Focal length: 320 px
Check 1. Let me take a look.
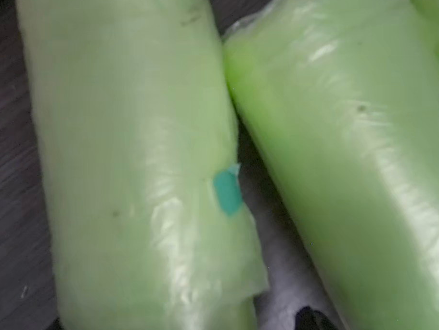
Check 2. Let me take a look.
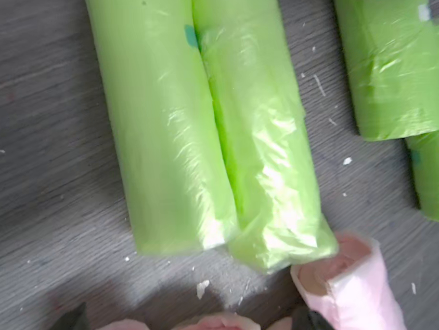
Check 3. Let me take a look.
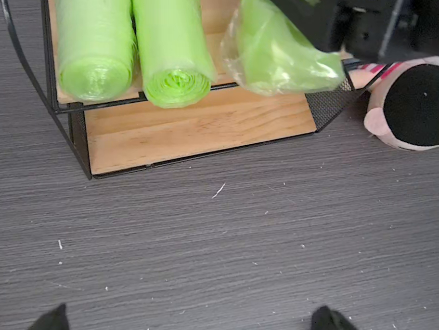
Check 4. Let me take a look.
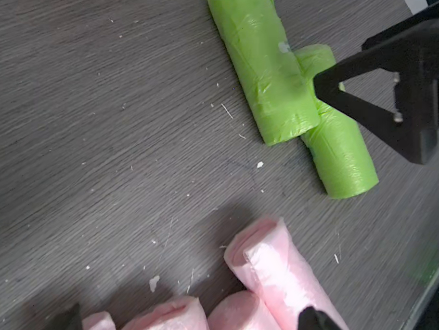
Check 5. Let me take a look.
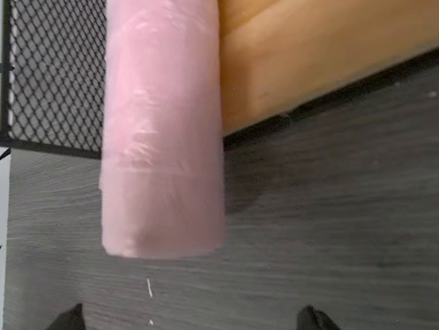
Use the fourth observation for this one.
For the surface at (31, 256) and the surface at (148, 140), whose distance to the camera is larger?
The surface at (148, 140)
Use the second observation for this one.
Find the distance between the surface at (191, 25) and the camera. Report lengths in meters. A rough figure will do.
0.15m
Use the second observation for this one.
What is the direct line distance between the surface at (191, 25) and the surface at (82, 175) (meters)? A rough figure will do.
0.09m
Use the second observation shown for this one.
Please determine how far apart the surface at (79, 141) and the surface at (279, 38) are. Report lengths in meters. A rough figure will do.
0.12m
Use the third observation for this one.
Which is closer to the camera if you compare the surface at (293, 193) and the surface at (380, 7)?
The surface at (380, 7)
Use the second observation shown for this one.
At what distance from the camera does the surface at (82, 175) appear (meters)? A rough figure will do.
0.16m
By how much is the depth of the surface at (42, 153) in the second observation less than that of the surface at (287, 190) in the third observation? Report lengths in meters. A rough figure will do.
0.26m
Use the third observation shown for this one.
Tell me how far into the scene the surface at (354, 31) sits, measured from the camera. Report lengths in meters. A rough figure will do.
0.15m
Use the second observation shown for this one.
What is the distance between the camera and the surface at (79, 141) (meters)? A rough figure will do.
0.16m
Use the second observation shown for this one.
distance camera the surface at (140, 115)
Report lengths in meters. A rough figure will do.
0.14m
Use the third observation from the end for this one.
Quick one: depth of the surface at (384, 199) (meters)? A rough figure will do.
0.43m
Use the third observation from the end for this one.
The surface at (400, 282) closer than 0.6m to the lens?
Yes
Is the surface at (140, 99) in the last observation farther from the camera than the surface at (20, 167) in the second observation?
No
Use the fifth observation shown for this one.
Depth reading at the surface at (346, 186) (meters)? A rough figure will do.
0.13m
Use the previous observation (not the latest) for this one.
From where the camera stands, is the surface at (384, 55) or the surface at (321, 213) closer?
The surface at (384, 55)
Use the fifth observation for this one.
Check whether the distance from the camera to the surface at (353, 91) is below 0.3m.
Yes
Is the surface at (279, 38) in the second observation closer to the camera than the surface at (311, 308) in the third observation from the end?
Yes
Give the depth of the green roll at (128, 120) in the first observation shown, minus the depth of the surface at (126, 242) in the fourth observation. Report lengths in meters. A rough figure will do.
-0.17m
